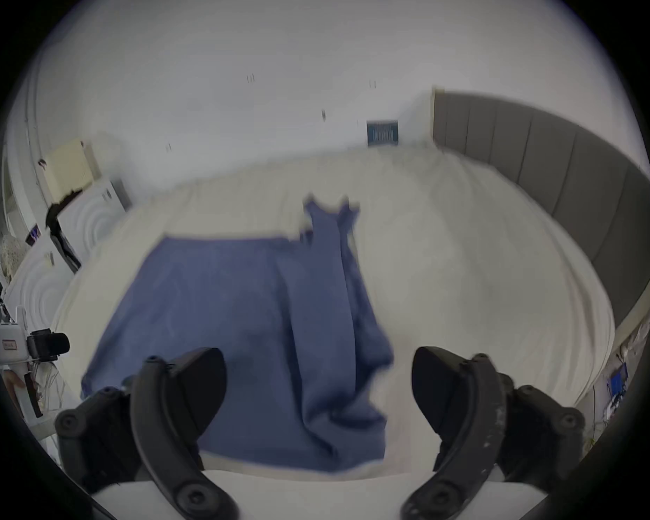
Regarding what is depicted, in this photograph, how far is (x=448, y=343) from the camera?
0.208m

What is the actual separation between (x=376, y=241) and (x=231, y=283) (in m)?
0.262

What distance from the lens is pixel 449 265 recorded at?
0.290 metres

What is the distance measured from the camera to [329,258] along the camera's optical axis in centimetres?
31.6

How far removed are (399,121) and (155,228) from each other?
49.62 inches

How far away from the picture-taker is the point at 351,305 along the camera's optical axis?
0.871 ft

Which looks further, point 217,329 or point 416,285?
point 416,285

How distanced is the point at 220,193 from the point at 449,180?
780 mm

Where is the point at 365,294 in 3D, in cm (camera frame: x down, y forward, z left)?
(4.9, 27.7, -5.7)

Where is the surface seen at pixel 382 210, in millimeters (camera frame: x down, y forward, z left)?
(-109, 416, -127)

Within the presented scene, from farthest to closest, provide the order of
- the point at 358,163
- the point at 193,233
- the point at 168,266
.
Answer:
the point at 358,163, the point at 193,233, the point at 168,266

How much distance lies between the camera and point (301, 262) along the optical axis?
313 millimetres

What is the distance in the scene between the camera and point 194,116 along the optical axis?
0.767m

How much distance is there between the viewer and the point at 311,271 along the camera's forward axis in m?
0.304

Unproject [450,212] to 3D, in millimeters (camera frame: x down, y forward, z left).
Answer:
(-105, 378, -279)

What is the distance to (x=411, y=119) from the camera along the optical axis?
2.790 feet

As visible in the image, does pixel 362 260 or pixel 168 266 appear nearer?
pixel 362 260

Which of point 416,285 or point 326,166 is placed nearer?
point 416,285

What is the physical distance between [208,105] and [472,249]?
4.281ft

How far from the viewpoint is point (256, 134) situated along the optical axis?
0.900 m

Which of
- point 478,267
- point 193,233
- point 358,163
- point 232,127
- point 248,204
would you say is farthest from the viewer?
point 232,127

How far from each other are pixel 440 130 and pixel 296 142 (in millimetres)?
754

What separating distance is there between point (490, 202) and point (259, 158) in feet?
3.593
